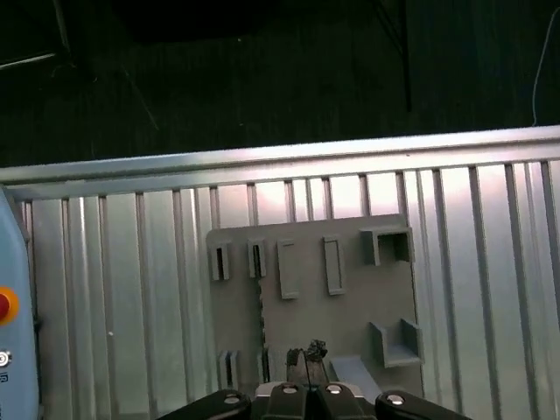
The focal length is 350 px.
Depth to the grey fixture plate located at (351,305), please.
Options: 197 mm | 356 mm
356 mm
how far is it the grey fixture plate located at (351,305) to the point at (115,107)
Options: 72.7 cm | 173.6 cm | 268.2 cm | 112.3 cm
112.3 cm
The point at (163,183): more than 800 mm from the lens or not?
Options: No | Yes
No
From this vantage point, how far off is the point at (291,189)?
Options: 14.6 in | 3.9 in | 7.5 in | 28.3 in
14.6 in
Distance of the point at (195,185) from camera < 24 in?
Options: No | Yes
Yes
